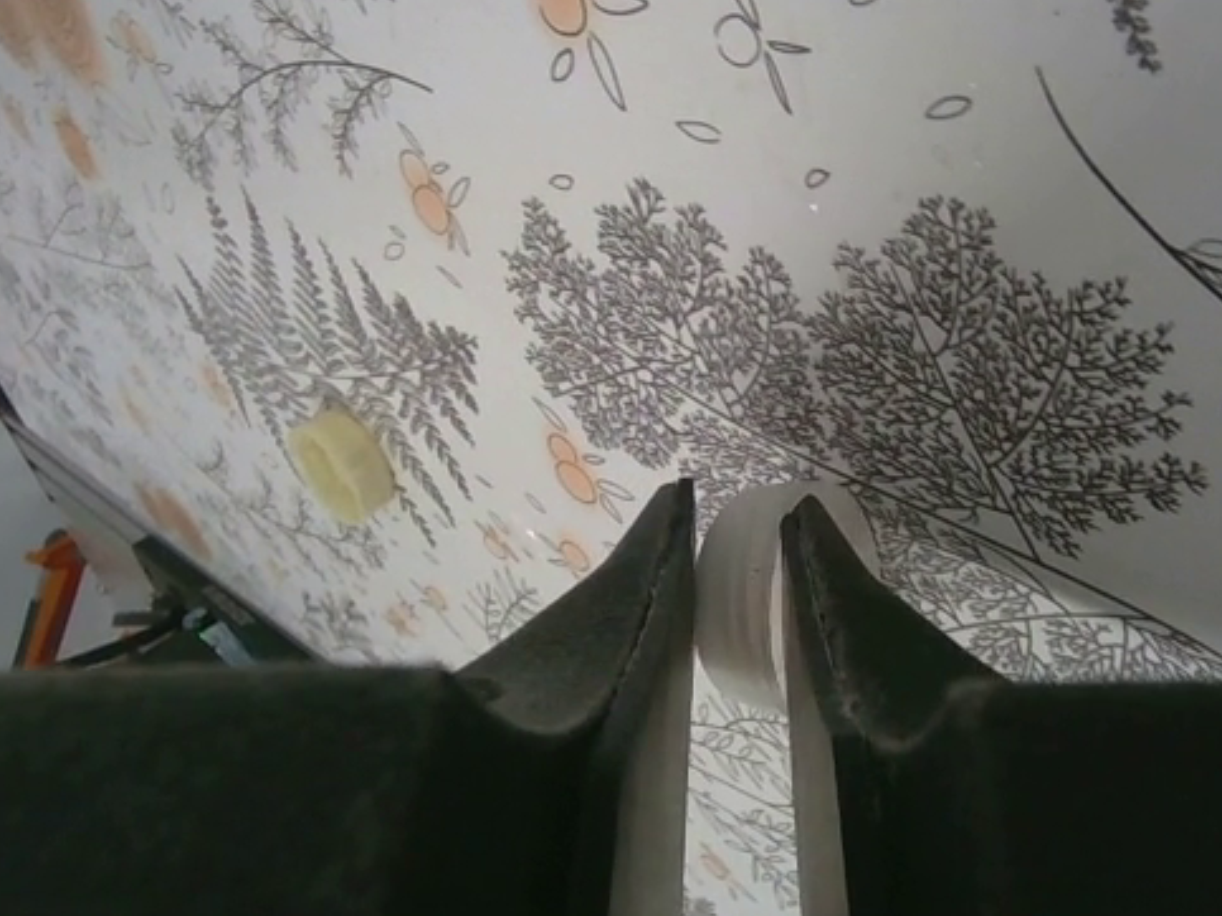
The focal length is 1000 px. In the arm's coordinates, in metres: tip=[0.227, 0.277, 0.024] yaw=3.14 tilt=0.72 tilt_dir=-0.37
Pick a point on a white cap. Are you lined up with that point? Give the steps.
White cap: pixel (745, 570)
Going straight down, the gripper lands at: (742, 511)
Error right in the picture ~ 0.008 m
Error up in the picture ~ -0.001 m
Picture right, in the arm's axes = (cos(yaw), sin(yaw)) = (cos(3.14), sin(3.14)) = (-1.000, 0.002)
Picture up, in the arm's axes = (-sin(yaw), cos(yaw)) = (-0.002, -1.000)
Move = error right * picture right + error up * picture up = 0.008 * (-1.000, 0.002) + (-0.001) * (-0.002, -1.000) = (-0.008, 0.001) m
Goal = tip + move = (0.227, 0.277) + (-0.008, 0.001) = (0.219, 0.278) m
Length of the move = sqrt((-0.008)**2 + 0.001**2) = 0.008 m
Lined up (within 0.02 m)? 0.008 < 0.02, so yes
